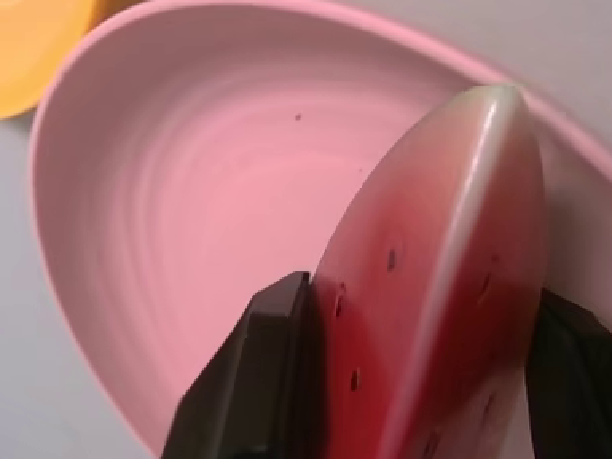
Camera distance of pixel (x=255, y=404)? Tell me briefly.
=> Maybe 8.4 cm.
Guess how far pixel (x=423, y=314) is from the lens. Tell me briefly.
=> Looks like 7.3 cm.
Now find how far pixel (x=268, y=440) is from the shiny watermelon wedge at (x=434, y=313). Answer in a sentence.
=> They're about 2.7 cm apart.
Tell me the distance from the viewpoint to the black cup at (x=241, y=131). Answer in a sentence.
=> I'd need a view that shows the black cup, and this one doesn't.
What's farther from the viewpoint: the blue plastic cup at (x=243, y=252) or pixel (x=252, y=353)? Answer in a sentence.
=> I can't find the blue plastic cup in this picture.
